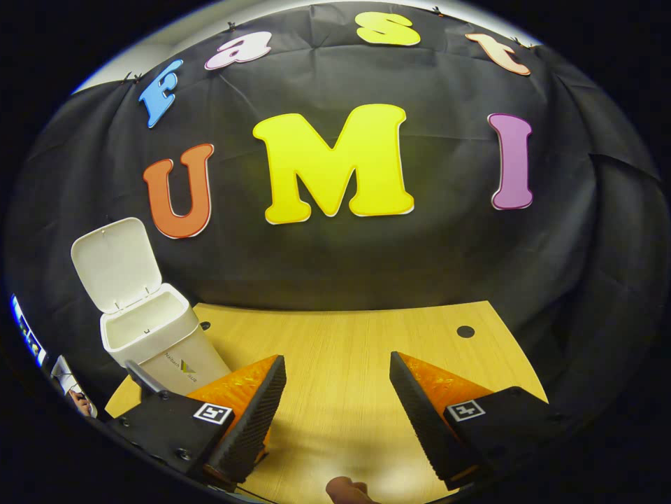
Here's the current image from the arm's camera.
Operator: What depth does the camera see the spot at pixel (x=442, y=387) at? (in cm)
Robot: around 8.6 cm
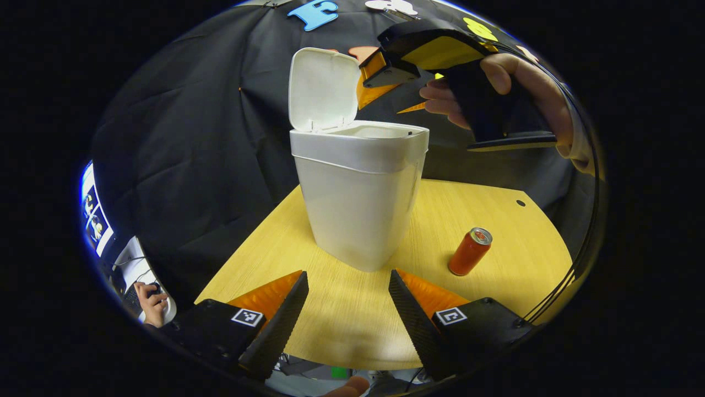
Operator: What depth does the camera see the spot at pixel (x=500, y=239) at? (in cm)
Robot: around 37.2 cm
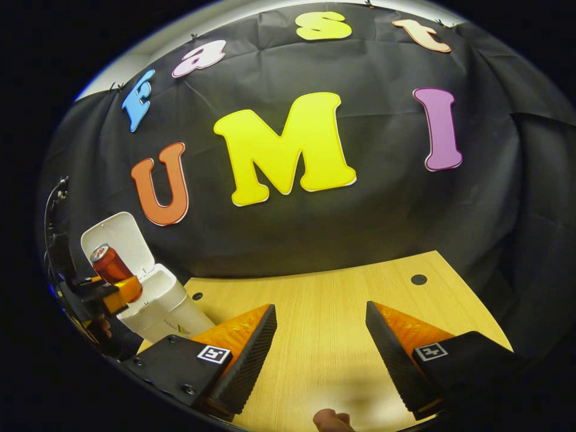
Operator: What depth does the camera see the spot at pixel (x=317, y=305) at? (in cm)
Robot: around 52.8 cm
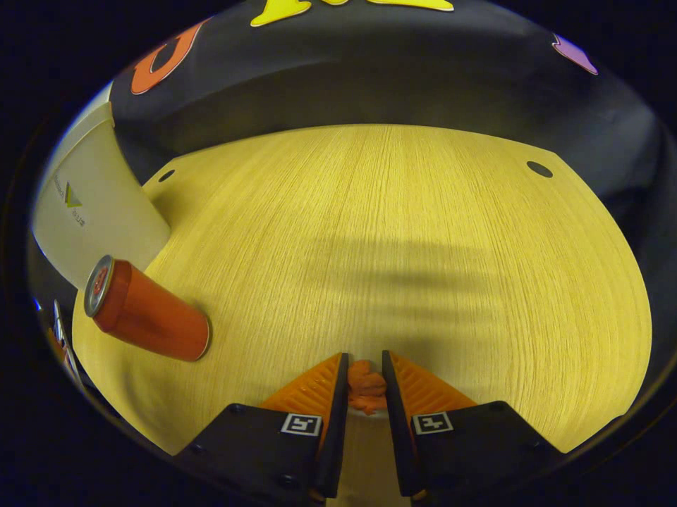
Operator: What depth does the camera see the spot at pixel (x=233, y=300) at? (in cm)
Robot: around 19.1 cm
